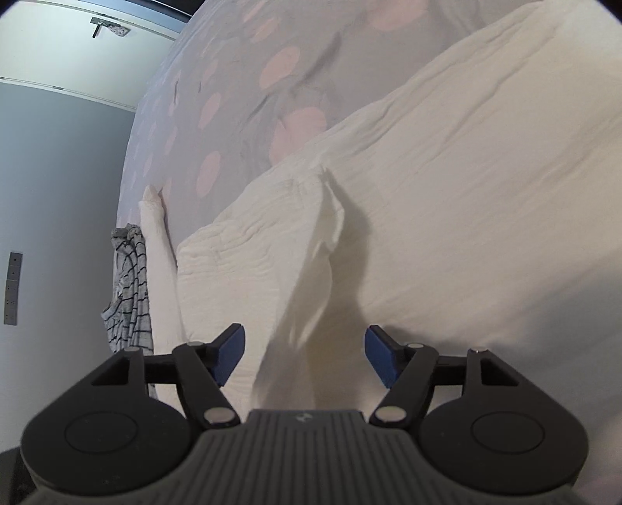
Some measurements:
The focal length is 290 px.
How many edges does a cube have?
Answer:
12 edges
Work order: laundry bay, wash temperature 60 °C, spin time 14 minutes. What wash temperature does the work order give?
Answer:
60 °C
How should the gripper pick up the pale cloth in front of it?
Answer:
Pinch the raised fold and lift gently.
Tell me the distance between the camera and pixel (67, 342). Use inches. Digits only.
Answer:
45.8
The white garment seen at (311, 272) or the striped grey garment seen at (128, 287), farther from camera?
Answer:
striped grey garment
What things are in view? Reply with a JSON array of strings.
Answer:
["cream-white cloth", "grey bedspread with pink spots", "striped grey cloth", "black gripper with blue fingertips", "wall socket", "white door with a handle", "wall"]
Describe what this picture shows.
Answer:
A black gripper with blue-tipped fingers is over a cream-white cloth lying on a grey bedspread with pink spots, with a striped cloth, a wall and a white door beyond.
